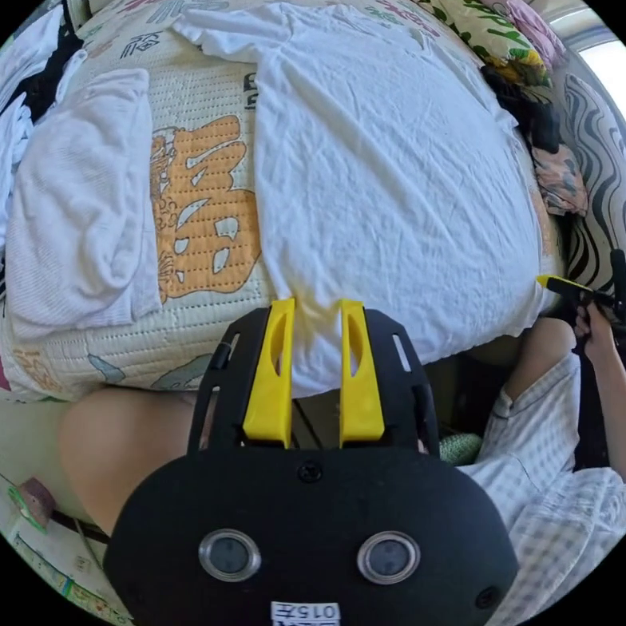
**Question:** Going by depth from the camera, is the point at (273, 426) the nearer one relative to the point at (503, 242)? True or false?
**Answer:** True

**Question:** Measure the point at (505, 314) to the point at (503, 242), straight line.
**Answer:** Close to 0.130 m.

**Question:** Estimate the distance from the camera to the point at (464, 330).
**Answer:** The depth is 0.287 m.

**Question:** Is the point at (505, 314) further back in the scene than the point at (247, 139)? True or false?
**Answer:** True

